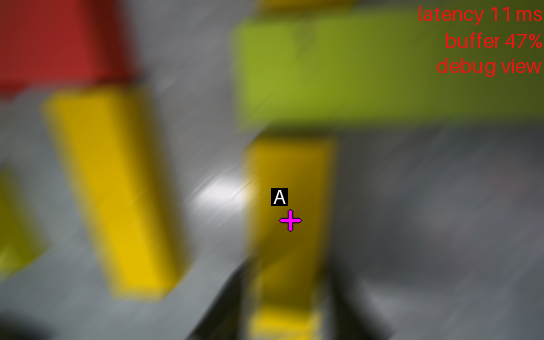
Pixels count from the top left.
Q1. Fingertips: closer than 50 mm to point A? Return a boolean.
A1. True

